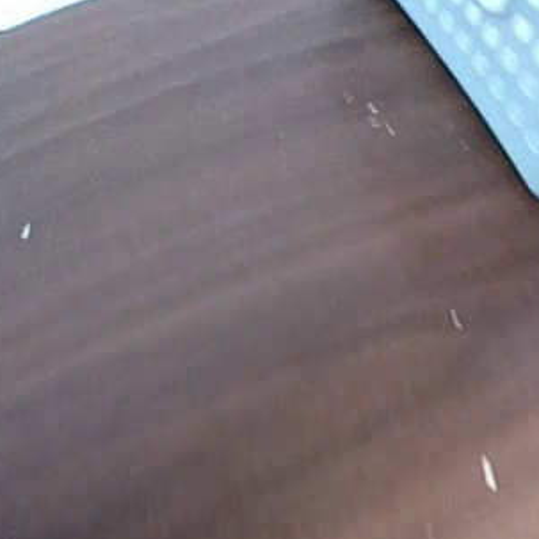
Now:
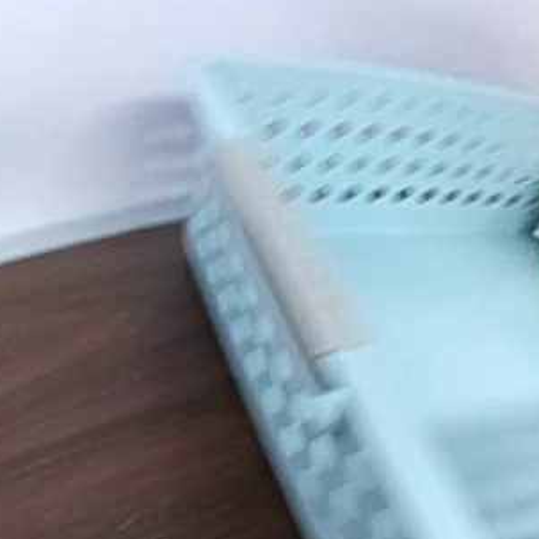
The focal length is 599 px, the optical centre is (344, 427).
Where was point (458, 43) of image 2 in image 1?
out of view
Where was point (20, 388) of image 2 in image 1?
[252, 27]
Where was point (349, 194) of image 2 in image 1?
out of view
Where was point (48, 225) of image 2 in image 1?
out of view
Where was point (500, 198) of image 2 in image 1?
out of view
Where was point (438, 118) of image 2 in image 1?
out of view
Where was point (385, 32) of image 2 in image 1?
out of view
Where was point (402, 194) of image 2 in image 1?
out of view
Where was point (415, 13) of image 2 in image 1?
out of view
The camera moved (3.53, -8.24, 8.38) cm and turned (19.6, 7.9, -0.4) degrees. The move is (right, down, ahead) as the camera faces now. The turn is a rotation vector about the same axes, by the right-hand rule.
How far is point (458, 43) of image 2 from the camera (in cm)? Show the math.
In image 1: out of view, so can't triangulate
Estimated depth: about 31.0 cm
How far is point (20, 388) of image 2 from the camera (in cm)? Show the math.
In image 1: (252, 27)
Lens distortion: too large to triangulate
Estimated depth: about 18.3 cm
